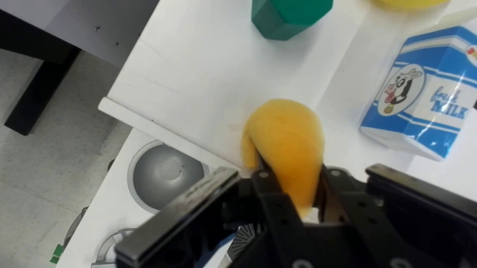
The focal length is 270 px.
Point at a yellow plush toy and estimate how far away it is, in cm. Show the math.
Position in the image: (288, 130)
Edge pixels: (250, 115), (319, 174)
Apparent size = √((319 - 250)² + (174 - 115)²) = 91 px
True size ≈ 5.3 cm
Distance = focal length × true size / apparent size = 270 × 5.3 / 91 = 15.7 cm
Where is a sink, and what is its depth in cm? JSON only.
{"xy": [164, 182], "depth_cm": 60.3}
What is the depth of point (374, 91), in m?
0.20
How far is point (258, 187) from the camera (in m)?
0.12
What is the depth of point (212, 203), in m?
0.11
